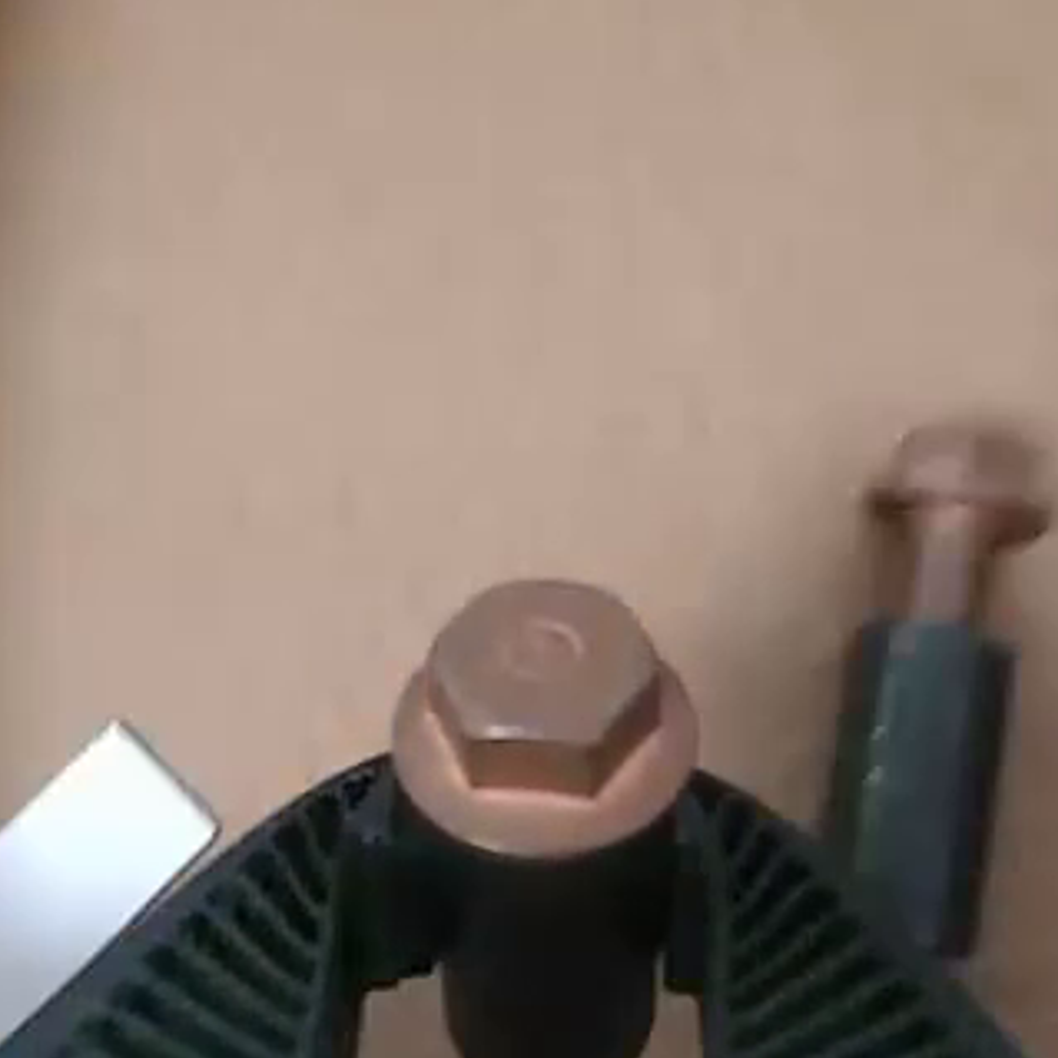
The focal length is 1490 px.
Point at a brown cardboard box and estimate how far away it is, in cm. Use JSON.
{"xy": [157, 220], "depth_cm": 20.2}
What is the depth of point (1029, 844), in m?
0.178
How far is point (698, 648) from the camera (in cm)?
18.4
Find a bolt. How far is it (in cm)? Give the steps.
Position in the image: (963, 502)
Endpoints: (880, 520), (1049, 520)
Size in pixels = 1049 - 880 = 169 px
Physical size ~ 2.0 cm
Depth = focal length * physical size / size in pixels = 1490 * 2.0 / 169 = 17.6 cm
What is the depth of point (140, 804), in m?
0.179
